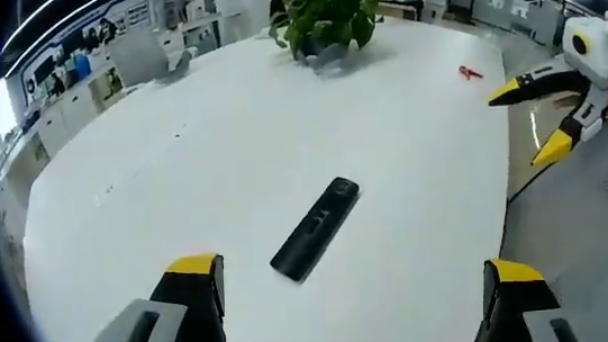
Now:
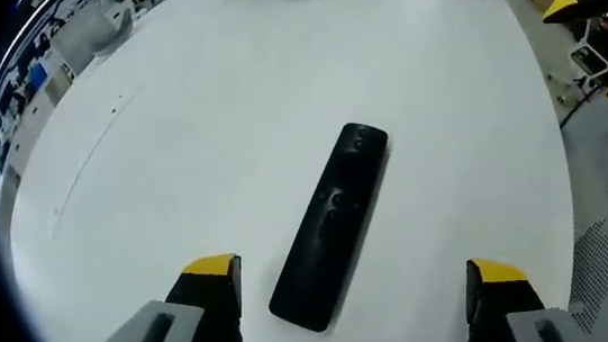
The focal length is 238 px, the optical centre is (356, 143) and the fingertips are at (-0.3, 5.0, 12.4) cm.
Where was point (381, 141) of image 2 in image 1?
[354, 190]
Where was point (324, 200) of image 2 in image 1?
[315, 216]
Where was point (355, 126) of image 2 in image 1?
[341, 180]
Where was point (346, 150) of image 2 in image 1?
[333, 191]
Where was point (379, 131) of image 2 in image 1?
[355, 184]
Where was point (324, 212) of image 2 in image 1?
[314, 221]
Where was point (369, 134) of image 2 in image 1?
[348, 184]
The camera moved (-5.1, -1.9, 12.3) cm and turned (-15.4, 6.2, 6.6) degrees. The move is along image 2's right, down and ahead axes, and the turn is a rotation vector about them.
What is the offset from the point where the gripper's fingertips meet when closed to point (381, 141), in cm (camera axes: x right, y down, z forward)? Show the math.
Match in image 1: (354, 190)
Lens distortion: small
With the camera's turn undone = (354, 190) rotated by (15.4, -6.2, -6.6) degrees = (330, 127)
Disparity in x = 330 - 381 = -51 px
Pixels from centre = 330 - 356 = -26 px
Depth = (focal length * move right - pixels from centre * move ahead) / disparity = (238 * (-5.1) - (-26) * 12.3) / (-51) = (-1213.8 - (-319.8)) / (-51) = -894 / (-51) = 17.5 cm
Right of the camera = (x - centre x) * depth / focal length = (381 - 356) * 17.5 / 238 = 1.8 cm
Down from the camera = (y - centre y) * depth / focal length = (141 - 143) * 17.5 / 238 = -0.1 cm
Offset = (right, down, depth) - fingertips = (1.8, -0.1, 17.5) - (-0.3, 5.0, 12.4) = (2.1, -5.1, 5.1) cm
Between the fingers? no
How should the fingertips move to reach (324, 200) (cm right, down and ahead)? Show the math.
Match in image 1: (315, 216)
Lens distortion: too large to triangulate
Estimated depth: about 15.0 cm
Right of the camera = (x - centre x) * depth / focal length = (324 - 356) * 15.0 / 238 = -2.0 cm
Down from the camera = (y - centre y) * depth / focal length = (200 - 143) * 15.0 / 238 = 3.6 cm
Offset = (right, down, depth) - fingertips = (-2.0, 3.6, 15.0) - (-0.3, 5.0, 12.4) = (-1.7, -1.4, 2.6) cm
Between the fingers? no
